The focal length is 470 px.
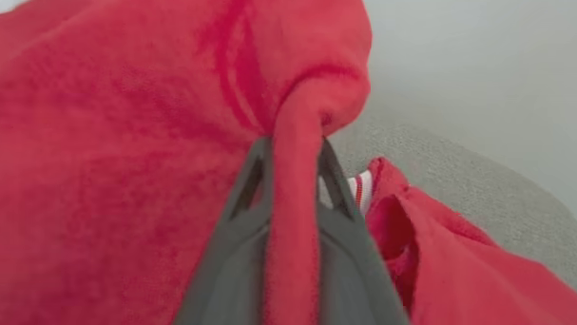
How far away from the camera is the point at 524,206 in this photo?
0.32 meters

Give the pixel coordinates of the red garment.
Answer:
[28, 206]

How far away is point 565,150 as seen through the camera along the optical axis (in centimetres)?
46.4

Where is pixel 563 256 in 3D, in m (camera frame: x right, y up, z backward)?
(0.180, -0.061, -0.300)

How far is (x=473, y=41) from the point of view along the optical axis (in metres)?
0.39

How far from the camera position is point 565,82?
403 millimetres

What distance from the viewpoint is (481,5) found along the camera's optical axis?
36.6cm

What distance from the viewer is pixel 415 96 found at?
1.482 feet

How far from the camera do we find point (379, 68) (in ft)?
1.43

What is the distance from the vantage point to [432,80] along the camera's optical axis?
43.3 centimetres
